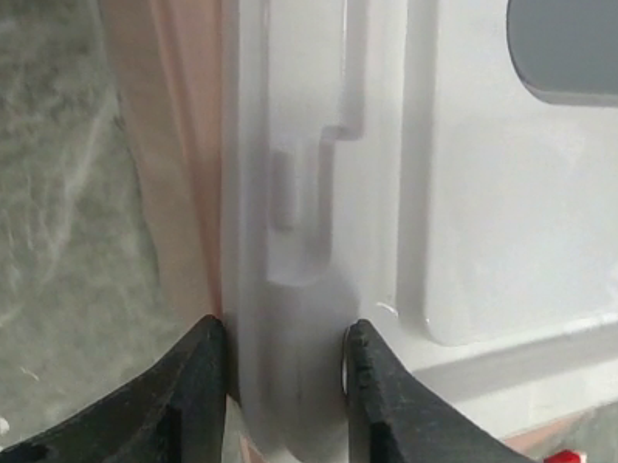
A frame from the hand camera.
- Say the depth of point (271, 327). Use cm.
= 13.7
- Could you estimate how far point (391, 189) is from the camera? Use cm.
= 14.5
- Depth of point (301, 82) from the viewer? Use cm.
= 12.9
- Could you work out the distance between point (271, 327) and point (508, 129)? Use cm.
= 7.4
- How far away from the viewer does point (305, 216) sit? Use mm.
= 136
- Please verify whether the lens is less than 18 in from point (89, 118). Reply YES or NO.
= YES
